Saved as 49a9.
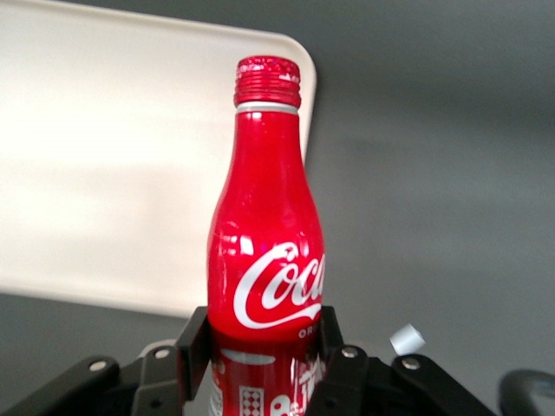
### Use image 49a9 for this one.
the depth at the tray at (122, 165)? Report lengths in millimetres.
About 305 mm.

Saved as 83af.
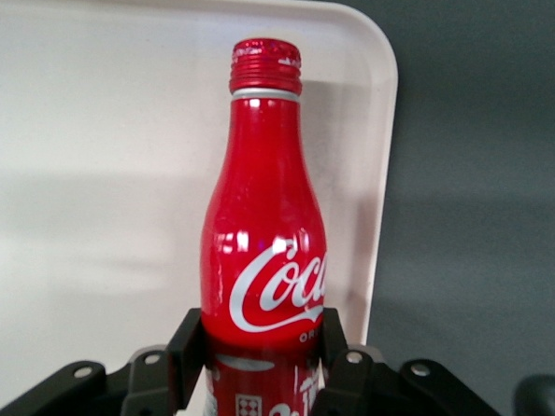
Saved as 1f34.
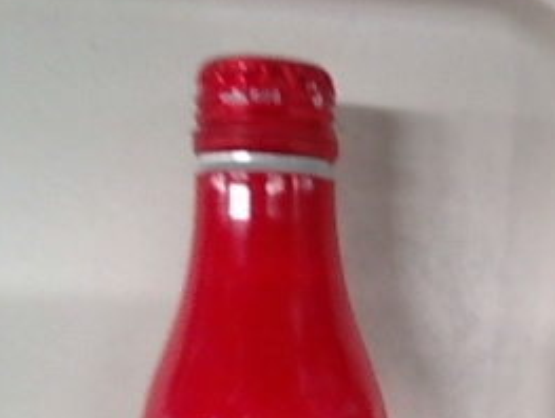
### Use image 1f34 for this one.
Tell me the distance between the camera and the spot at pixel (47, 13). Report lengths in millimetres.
About 214 mm.

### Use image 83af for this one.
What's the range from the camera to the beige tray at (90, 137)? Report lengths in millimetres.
About 188 mm.

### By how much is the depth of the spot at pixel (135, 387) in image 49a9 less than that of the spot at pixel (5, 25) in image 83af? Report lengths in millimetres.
88 mm.

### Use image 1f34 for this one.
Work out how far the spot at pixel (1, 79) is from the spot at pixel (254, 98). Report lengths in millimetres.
About 88 mm.

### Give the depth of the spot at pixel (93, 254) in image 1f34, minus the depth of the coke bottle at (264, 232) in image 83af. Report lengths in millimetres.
83 mm.

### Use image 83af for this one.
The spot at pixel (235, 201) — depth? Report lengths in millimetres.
About 129 mm.

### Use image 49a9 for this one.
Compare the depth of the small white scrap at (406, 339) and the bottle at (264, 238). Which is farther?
The small white scrap.

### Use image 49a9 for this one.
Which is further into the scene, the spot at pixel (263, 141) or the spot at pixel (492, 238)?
The spot at pixel (492, 238).

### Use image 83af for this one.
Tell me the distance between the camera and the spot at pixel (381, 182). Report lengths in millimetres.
About 187 mm.

